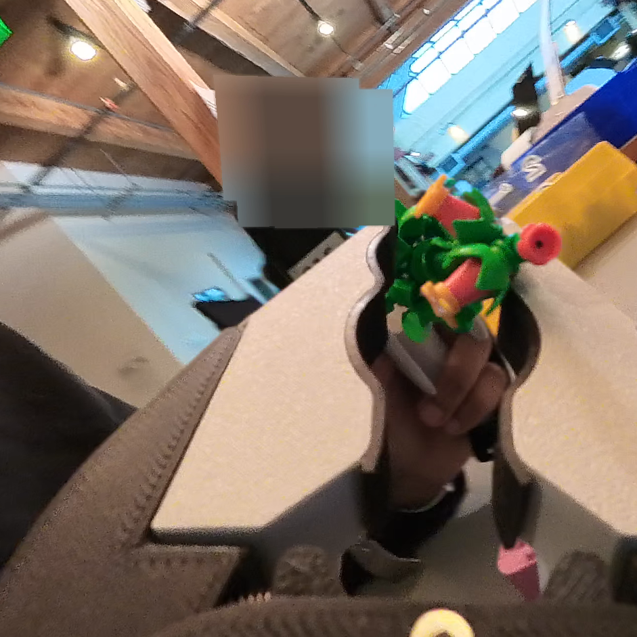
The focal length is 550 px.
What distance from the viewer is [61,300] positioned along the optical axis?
4.703 metres

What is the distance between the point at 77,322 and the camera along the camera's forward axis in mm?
4698

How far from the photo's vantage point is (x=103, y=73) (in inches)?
171.46

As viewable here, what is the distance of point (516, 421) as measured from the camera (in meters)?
0.074

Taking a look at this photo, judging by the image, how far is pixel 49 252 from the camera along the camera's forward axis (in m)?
4.686

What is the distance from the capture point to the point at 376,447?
0.246ft

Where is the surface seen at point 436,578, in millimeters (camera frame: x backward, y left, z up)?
(-296, -67, -136)

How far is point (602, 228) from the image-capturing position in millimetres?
625

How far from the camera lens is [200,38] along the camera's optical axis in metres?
4.601

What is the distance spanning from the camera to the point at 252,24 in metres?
4.881

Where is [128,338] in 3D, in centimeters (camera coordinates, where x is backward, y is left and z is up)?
(-463.4, 134.4, -10.5)
